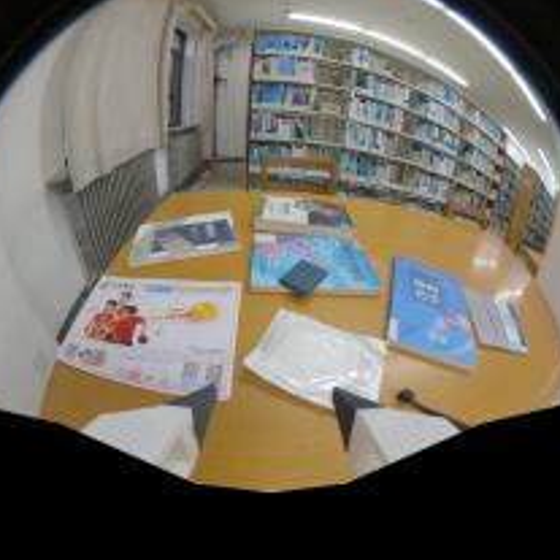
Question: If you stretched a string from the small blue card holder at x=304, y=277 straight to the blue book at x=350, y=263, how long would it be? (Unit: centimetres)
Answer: 12.5

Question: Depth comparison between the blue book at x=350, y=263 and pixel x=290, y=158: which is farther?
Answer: pixel x=290, y=158

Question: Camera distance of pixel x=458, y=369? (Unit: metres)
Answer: 0.300

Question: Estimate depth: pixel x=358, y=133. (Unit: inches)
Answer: 76.3

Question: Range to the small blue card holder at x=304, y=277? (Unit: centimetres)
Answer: 42.9

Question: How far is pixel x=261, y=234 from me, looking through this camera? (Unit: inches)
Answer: 22.9

